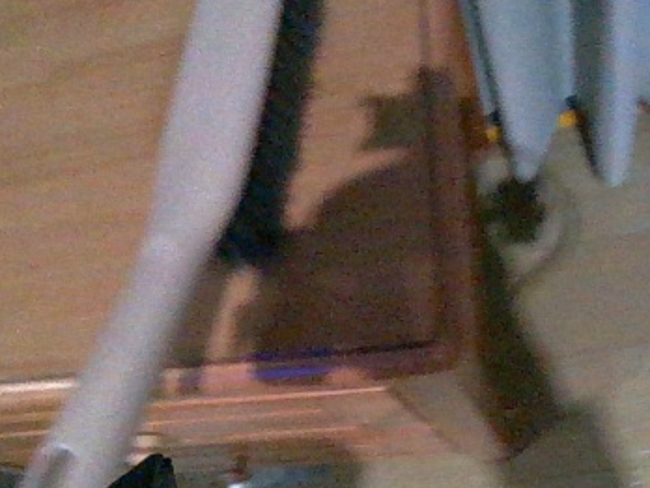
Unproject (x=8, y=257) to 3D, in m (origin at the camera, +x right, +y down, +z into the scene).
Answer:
(-0.155, 0.007, 0.388)

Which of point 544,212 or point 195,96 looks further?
point 544,212

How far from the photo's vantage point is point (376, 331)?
309 millimetres

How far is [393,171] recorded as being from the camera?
0.336 metres

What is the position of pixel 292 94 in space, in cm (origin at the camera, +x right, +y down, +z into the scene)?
(-1.5, -7.1, 37.1)

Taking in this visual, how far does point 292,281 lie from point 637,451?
543 millimetres

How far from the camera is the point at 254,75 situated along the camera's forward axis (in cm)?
35.4

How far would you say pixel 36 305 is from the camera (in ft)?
1.215

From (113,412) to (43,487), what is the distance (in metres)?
0.029

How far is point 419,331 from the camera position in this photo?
0.303 meters

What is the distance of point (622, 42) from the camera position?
601 millimetres

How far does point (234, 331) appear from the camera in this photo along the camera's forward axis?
33.0cm

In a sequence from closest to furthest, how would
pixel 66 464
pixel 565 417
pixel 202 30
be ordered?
pixel 66 464 → pixel 202 30 → pixel 565 417

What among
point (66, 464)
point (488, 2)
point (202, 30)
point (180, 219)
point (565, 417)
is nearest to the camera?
point (66, 464)

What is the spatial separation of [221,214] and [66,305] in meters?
0.109

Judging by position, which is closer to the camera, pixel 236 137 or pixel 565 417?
pixel 236 137

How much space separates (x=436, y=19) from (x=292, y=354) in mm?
174

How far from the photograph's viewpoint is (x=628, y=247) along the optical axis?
31.98 inches

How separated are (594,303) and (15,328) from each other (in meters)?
0.618

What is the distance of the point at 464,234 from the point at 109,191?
17.6 centimetres

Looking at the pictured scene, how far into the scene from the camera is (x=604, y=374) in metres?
0.760

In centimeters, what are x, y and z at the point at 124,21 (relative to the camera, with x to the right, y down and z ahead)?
(-10.6, -11.8, 42.5)
